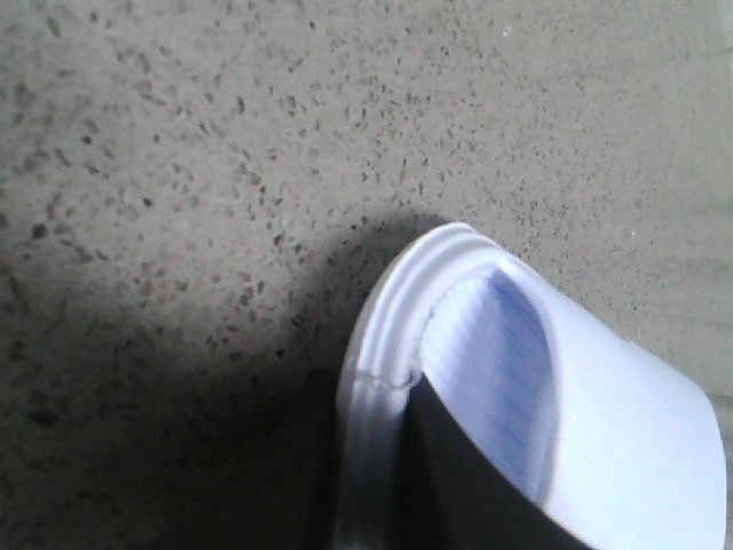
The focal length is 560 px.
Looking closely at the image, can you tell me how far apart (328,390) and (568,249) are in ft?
0.506

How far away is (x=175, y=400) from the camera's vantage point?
10.6 centimetres

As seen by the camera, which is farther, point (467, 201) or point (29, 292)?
point (467, 201)

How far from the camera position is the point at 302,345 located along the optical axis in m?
0.127

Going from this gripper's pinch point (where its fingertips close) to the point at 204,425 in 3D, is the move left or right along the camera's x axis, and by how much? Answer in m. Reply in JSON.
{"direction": "left", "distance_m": 0.031}

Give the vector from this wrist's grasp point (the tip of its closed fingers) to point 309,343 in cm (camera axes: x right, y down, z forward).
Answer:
(-1.3, -1.2, 1.2)

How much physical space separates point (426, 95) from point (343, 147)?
36mm

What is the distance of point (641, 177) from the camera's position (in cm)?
28.2

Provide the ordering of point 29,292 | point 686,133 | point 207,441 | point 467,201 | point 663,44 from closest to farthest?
point 29,292
point 207,441
point 467,201
point 663,44
point 686,133

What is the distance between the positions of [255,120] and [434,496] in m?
0.079

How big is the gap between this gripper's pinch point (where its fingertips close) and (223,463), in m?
0.030

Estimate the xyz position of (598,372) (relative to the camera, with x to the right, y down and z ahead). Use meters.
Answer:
(0.055, 0.029, 0.136)

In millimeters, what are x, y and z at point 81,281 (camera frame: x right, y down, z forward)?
(-47, 5, 93)

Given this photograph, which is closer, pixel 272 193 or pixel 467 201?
pixel 272 193

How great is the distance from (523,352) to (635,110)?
7.23 inches

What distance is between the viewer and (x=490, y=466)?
0.080m

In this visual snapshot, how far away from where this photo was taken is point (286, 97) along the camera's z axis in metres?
0.122

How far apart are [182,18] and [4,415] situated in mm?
73

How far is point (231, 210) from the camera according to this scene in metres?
0.113

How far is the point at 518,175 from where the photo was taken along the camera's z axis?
195 mm

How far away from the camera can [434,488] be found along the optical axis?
0.242 feet

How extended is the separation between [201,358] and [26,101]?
2.07 inches

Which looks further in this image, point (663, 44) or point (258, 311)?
point (663, 44)

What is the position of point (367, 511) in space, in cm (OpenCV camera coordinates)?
(0.0, 4.1, 9.1)

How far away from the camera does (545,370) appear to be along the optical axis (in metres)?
0.130

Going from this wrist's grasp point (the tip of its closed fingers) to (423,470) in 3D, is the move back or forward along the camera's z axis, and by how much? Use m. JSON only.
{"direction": "back", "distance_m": 0.036}

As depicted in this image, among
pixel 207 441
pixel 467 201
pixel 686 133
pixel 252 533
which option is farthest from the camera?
pixel 686 133
